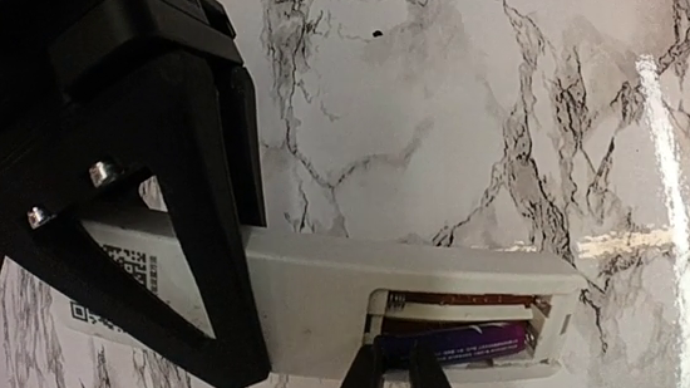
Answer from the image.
Distance from the claw tips to the purple-labelled battery at (466,340) is estimated at 0.8 in.
The hand-frame displacement from the fingertips to the remote control at (340,278) is 0.5 in left, 0.8 in up and 0.4 in forward.
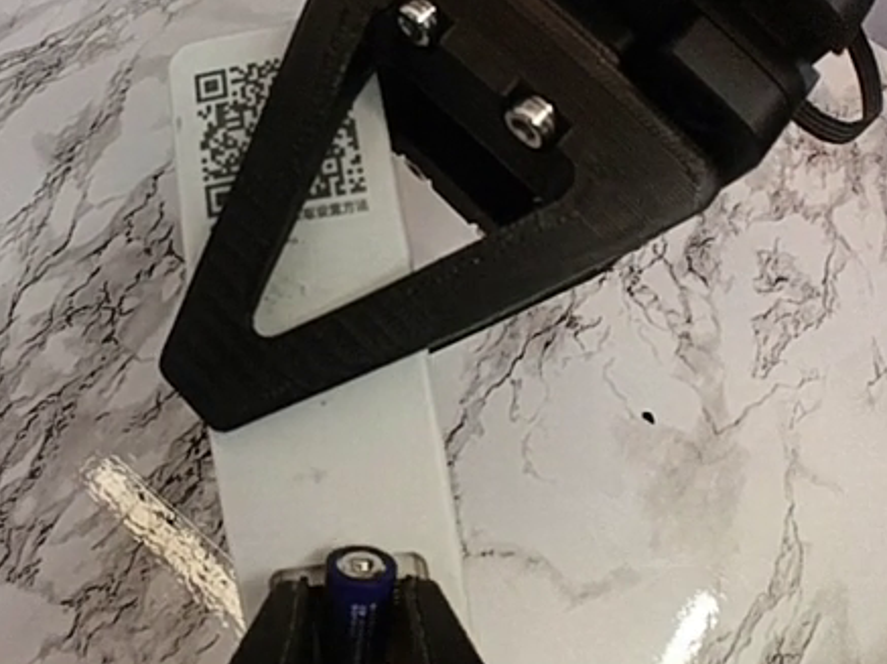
Distance from the claw tips to the blue battery at (360,606) is estimated at 0.4 in.
The hand-frame displacement from the fingertips to the white remote control at (333,453) is 0.1 in left, 0.8 in up and 0.6 in forward.
